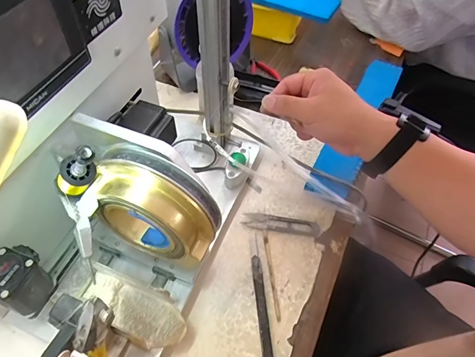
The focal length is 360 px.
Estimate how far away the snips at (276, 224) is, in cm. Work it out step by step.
Endpoints: (243, 218), (320, 229)
True size ≈ 10.5 cm
Apparent size = √((320 - 243)² + (229 - 218)²) = 78 px
Depth = focal length × true size / apparent size = 360 × 10.5 / 78 = 48.5 cm
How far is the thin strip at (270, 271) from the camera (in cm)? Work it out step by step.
Endpoints: (264, 230), (279, 322)
True size ≈ 11.5 cm
Apparent size = √((279 - 264)² + (322 - 230)²) = 93 px
Depth = focal length × true size / apparent size = 360 × 11.5 / 93 = 44.5 cm
